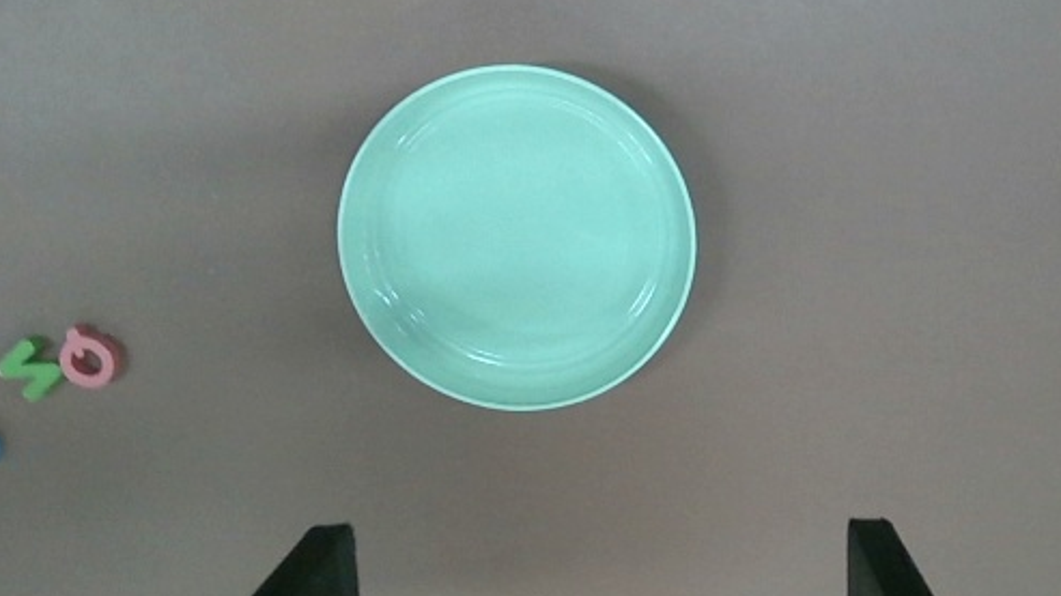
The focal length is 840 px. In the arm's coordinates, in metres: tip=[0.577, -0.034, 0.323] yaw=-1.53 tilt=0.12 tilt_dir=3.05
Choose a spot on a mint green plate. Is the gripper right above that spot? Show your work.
Mint green plate: pixel (515, 224)
Going straight down, the gripper lands at: (640, 206)
Offset right in the image ~ -0.072 m
Offset up in the image ~ -0.010 m
Image right, in the arm's axes = (cos(yaw), sin(yaw)) = (cos(-1.53), sin(-1.53)) = (0.041, -0.999)
Image up, in the arm's axes = (-sin(yaw), cos(yaw)) = (0.999, 0.041)
Move = offset right * image right + offset up * image up = -0.072 * (0.041, -0.999) + (-0.010) * (0.999, 0.041) = (-0.013, 0.072) m
New position = tip + move = (0.577, -0.034) + (-0.013, 0.072) = (0.564, 0.038) m
Length of the move = sqrt((-0.013)**2 + 0.072**2) = 0.073 m
Lined up (within 0.02 m)? 0.073 >= 0.02, so no
